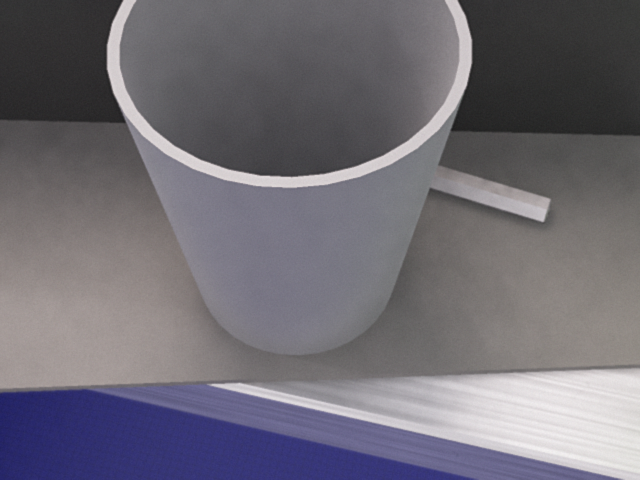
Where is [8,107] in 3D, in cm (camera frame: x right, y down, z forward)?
(-11.0, -4.7, 40.3)

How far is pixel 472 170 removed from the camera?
39.6 cm

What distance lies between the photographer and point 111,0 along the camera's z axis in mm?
359

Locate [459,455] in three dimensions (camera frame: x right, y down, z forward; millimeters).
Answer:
(43, 66, 351)

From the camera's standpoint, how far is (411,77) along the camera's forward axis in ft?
1.064

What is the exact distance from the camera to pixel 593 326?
361 mm

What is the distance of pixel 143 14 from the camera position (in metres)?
0.301

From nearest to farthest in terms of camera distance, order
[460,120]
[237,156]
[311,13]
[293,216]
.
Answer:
[293,216]
[311,13]
[237,156]
[460,120]

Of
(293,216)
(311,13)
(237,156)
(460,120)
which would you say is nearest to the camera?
(293,216)

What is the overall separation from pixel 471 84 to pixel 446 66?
0.088m

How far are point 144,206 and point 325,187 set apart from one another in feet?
0.454

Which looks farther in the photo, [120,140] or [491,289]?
[120,140]

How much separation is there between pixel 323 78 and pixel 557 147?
0.099 m

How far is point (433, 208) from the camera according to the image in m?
0.387

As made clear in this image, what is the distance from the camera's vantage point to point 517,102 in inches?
15.45

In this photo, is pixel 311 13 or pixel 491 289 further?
pixel 491 289

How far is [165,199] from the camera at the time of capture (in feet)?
0.985

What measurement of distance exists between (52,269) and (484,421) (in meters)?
0.147

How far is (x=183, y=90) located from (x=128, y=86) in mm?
42

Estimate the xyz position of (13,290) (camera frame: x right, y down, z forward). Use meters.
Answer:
(-0.099, 0.016, 0.368)

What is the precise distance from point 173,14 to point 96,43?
0.232ft

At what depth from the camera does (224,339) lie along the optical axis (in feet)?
1.175

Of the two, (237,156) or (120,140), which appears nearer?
(237,156)
